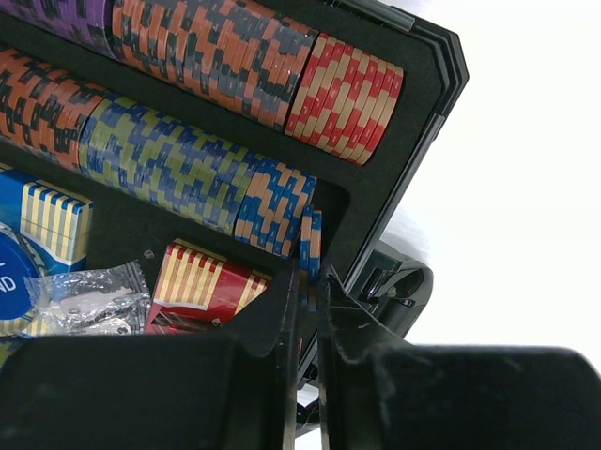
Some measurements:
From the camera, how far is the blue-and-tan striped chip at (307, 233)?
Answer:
about 134 millimeters
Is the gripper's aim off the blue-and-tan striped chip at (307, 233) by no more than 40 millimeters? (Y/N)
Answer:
Y
